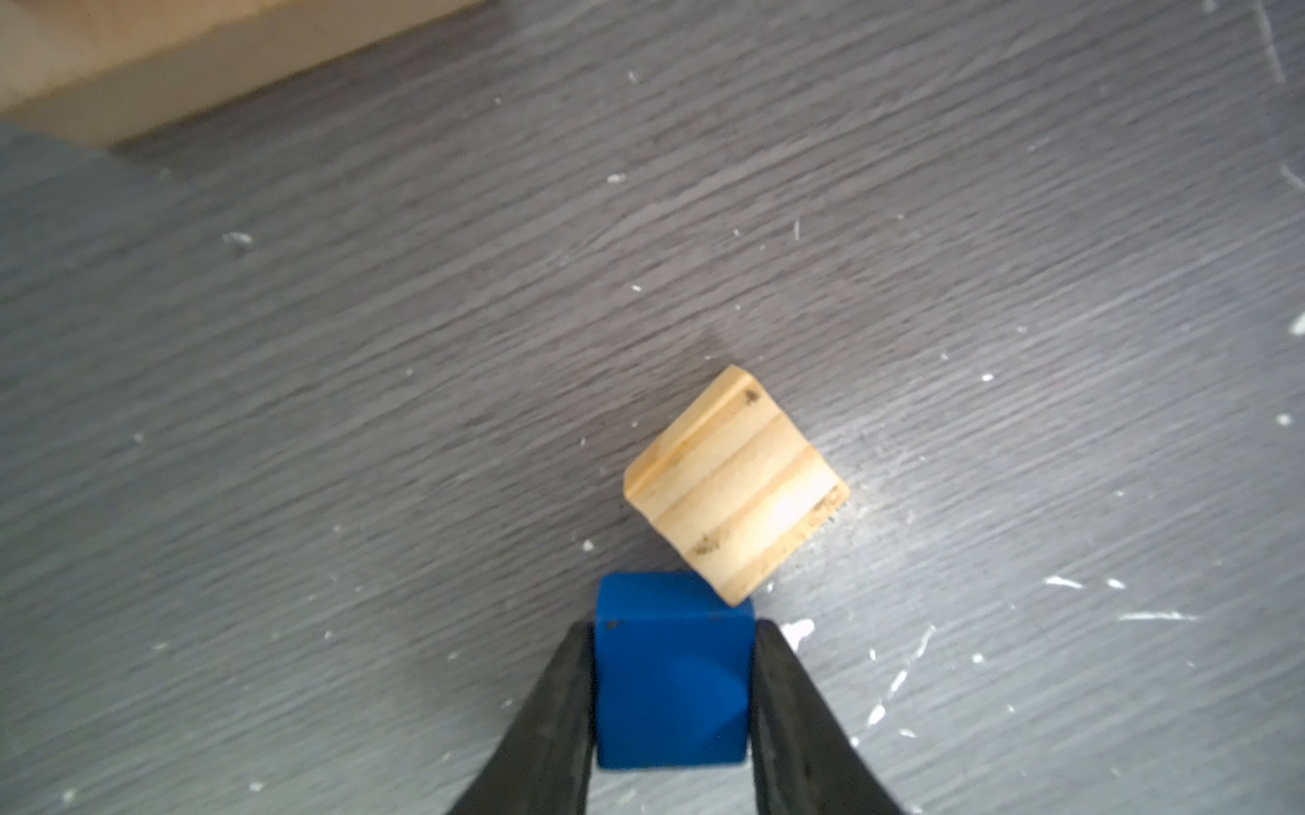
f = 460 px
- How wide is the blue square where the fingers would close on it, in centimeters? No need to be exact. Digits only.
= 3
- How much is the distance from the blue square seen at (671, 678) to the plain cube seen at (735, 486), in centimeters? No need to be exact. Digits only.
= 3
